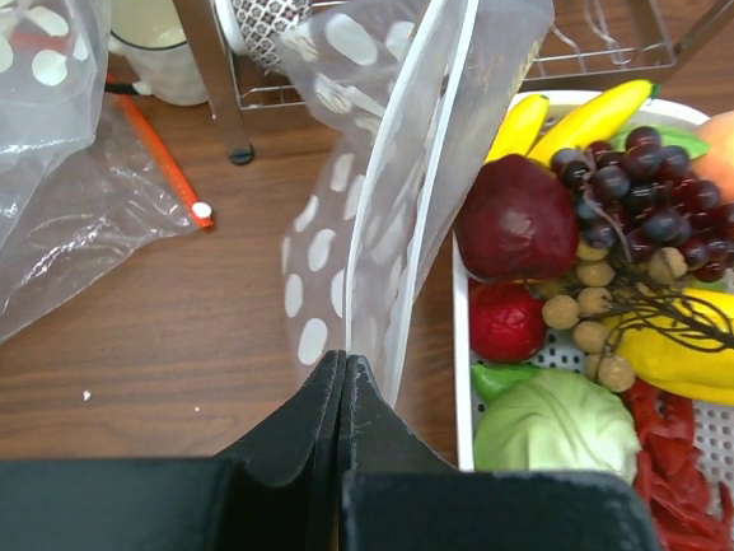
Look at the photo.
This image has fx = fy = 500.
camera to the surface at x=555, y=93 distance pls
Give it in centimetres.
37.4 centimetres

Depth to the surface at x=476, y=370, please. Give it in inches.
14.9 inches

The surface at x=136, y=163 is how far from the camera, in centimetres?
42.4 centimetres

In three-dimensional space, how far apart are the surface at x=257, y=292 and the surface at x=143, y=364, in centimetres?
10.8 centimetres

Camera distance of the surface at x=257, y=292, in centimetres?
42.1 centimetres

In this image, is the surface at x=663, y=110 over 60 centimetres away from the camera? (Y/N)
N

